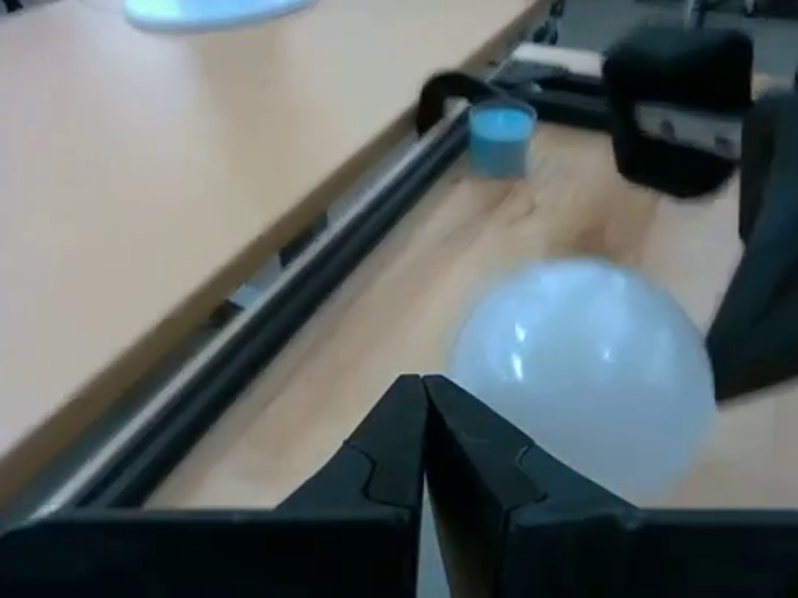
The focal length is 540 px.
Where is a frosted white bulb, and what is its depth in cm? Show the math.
Location: (581, 357)
Opposite edges: (488, 293), (701, 435)
Size in pixels = sqrt((701 - 488)^2 + (435 - 293)^2) = 256 px
Physical size: about 5.7 cm
Distance = focal length * physical size / size in pixels = 540 * 5.7 / 256 = 12.0 cm
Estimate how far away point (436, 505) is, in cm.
8.9
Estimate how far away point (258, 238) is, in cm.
37.8
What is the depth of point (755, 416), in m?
0.260
